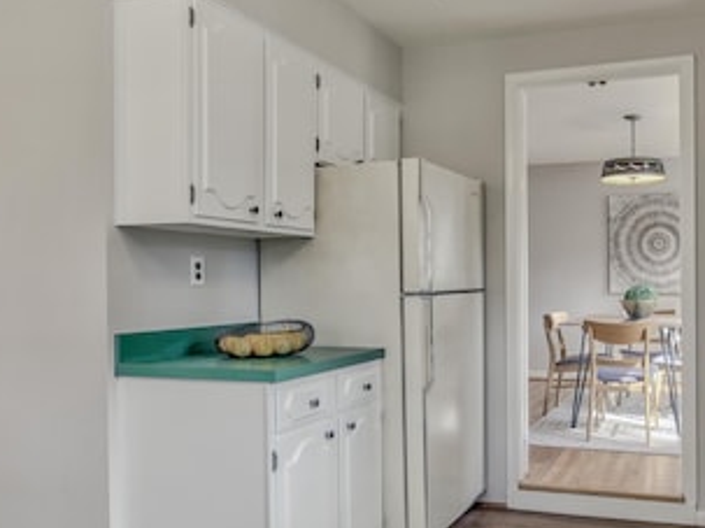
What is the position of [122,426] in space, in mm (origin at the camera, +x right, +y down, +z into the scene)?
(-742, 552, 2439)

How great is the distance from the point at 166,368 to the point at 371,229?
979 mm

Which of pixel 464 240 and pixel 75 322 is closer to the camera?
pixel 75 322

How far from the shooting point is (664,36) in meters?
3.11

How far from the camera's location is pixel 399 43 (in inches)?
146

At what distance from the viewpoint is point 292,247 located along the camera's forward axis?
119 inches

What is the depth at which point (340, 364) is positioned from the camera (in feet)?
8.35

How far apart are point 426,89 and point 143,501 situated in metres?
2.45

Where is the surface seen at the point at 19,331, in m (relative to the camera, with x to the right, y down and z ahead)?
(-1.12, 0.24, 2.61)

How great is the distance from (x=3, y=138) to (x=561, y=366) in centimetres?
384

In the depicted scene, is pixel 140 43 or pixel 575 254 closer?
pixel 140 43

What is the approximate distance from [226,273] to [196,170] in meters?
0.66

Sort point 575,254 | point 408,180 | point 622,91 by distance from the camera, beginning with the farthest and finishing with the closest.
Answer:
1. point 575,254
2. point 622,91
3. point 408,180

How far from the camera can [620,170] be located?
532 centimetres

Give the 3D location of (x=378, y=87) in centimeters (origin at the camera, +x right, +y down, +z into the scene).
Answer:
(16, -91, 353)

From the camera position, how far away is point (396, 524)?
280 centimetres

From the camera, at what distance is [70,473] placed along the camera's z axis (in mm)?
2489

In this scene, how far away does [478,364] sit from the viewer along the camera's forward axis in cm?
336

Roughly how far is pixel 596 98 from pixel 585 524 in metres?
2.98

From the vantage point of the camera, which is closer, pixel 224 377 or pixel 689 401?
pixel 224 377

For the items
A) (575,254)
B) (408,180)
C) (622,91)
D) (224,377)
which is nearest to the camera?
(224,377)

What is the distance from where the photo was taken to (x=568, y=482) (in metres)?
3.41

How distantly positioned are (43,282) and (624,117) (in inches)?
169
